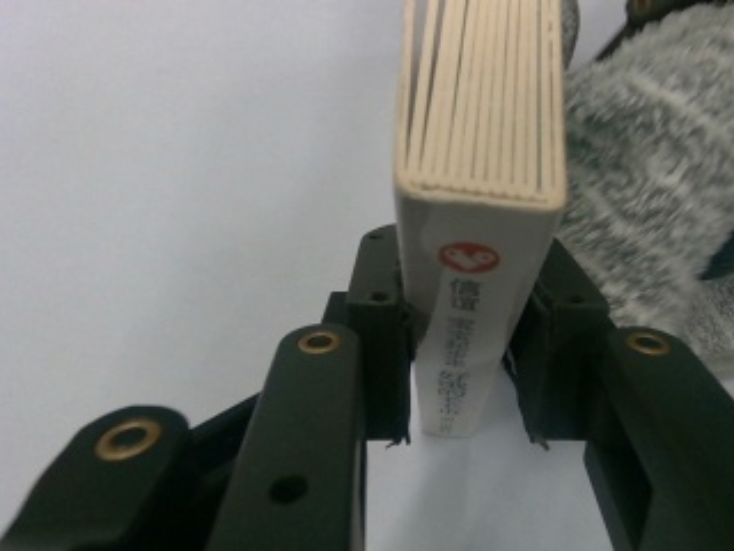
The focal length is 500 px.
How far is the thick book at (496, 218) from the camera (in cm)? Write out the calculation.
Actual size ≈ 2.0 cm
Edges: (397, 218), (560, 218)
Apparent size = 560 - 397 = 163 px
Distance from the camera = focal length * actual size / apparent size = 500 * 2.0 / 163 = 6.1 cm
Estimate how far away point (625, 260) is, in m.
0.108
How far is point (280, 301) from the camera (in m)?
0.182
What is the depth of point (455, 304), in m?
0.078
